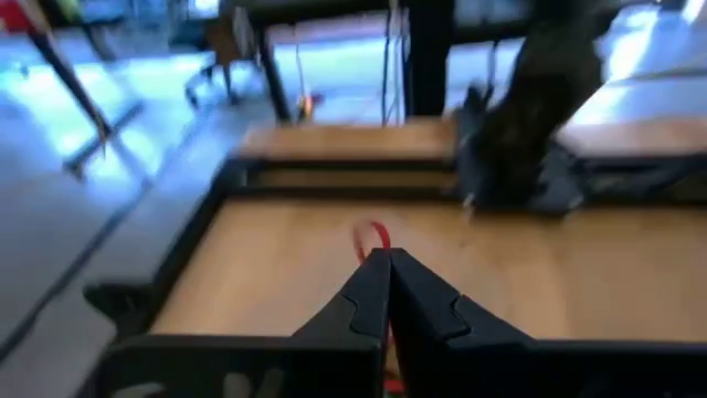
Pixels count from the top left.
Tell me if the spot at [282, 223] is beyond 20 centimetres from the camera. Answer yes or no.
yes
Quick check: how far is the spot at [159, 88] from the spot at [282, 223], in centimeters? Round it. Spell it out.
three hundred thirty-nine centimetres
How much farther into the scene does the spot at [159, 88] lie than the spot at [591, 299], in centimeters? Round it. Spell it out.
two hundred eighty-eight centimetres
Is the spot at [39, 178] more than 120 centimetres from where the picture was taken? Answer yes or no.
yes
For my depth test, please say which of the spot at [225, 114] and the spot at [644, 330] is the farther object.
the spot at [225, 114]
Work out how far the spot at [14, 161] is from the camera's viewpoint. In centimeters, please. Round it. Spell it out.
two hundred sixty-three centimetres
